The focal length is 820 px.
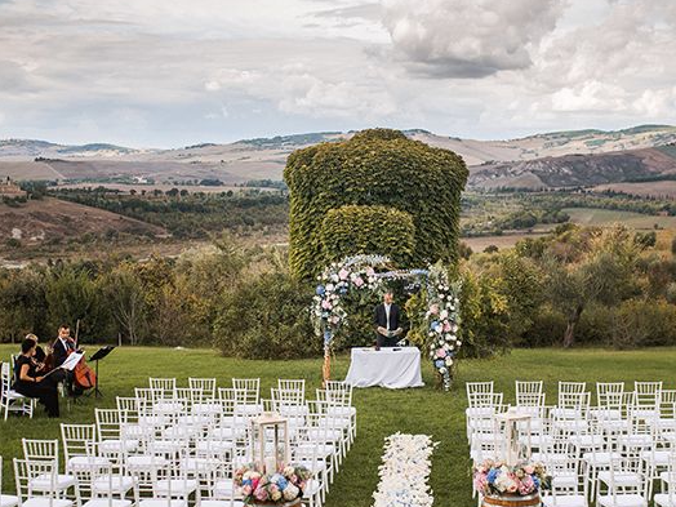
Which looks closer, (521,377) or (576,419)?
(576,419)

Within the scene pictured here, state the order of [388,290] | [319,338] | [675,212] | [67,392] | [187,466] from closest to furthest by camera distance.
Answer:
[187,466], [67,392], [388,290], [319,338], [675,212]

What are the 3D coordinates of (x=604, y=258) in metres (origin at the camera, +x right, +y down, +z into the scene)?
(12.08, 0.23, 36.42)

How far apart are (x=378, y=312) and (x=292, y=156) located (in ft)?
36.0

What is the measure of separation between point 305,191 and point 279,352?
19.8 ft

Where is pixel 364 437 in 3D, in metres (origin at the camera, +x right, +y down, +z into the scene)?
(0.50, 3.46, 15.18)

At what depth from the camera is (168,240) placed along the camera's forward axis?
64.0 metres

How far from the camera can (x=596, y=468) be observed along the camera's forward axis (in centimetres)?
1110

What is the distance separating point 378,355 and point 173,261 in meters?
28.4

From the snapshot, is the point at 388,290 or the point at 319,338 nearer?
the point at 388,290

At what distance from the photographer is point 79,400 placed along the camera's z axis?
732 inches

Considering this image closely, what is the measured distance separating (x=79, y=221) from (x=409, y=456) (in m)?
54.9

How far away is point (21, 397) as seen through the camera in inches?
663

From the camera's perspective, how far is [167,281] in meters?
41.4

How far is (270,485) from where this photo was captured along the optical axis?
8.36m

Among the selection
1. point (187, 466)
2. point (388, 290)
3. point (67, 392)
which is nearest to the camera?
point (187, 466)

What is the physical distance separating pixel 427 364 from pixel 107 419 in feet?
36.3

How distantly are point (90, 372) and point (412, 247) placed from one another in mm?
10834

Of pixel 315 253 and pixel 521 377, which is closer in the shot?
pixel 521 377

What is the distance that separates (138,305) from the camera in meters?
36.5

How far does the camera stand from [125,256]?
178ft

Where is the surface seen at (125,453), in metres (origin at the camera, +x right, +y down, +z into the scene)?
(-2.70, 2.55, 10.50)

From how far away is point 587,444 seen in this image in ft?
39.7
